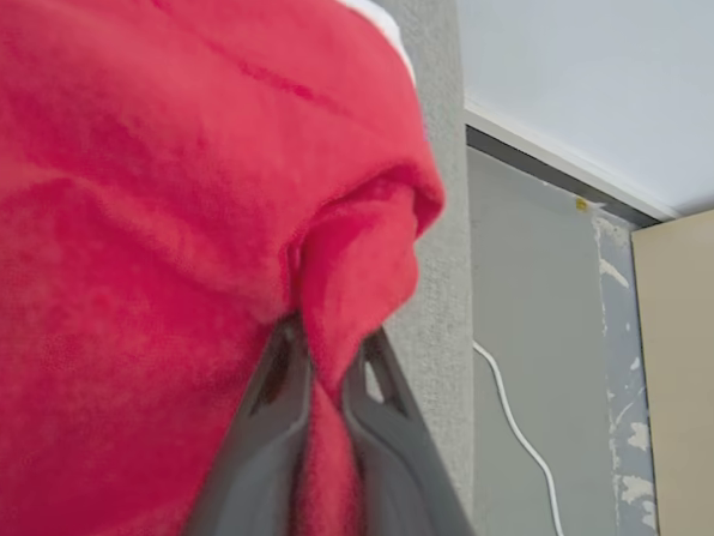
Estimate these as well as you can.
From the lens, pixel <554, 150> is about 776mm away.
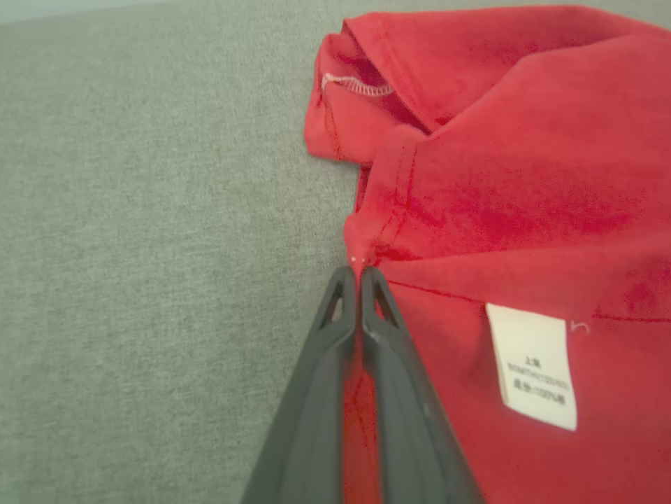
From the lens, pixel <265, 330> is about 121mm away.
